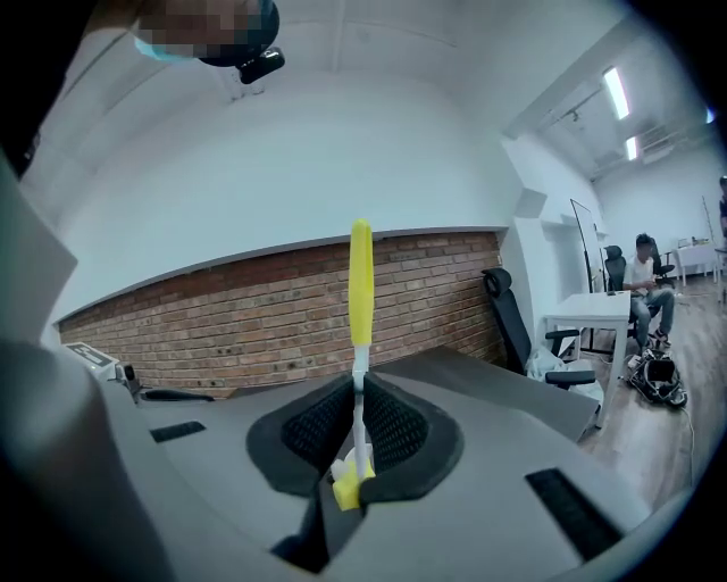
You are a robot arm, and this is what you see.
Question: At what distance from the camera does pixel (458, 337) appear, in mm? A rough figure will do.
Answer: Its depth is about 961 mm.

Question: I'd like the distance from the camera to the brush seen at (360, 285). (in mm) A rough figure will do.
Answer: The brush seen at (360, 285) sits about 110 mm away.

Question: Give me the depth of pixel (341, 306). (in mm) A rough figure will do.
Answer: 865 mm, roughly.

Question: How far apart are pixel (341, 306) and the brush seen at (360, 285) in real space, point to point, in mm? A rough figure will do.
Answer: Somewhere around 768 mm.

